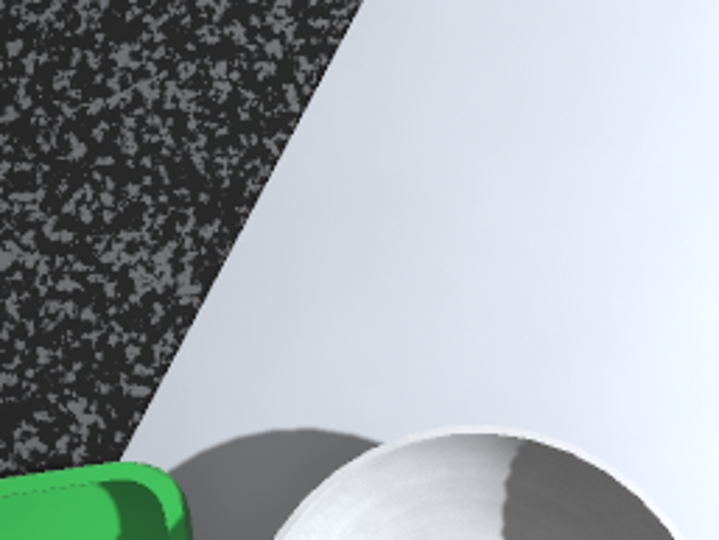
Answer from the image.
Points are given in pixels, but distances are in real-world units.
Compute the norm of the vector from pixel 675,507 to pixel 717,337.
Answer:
About 75 mm, straight-line.
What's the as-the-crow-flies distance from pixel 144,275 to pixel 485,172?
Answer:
Roughly 155 mm in a straight line.
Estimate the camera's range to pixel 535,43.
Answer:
Somewhere near 401 mm.
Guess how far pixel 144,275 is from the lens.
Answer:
Approximately 372 mm.
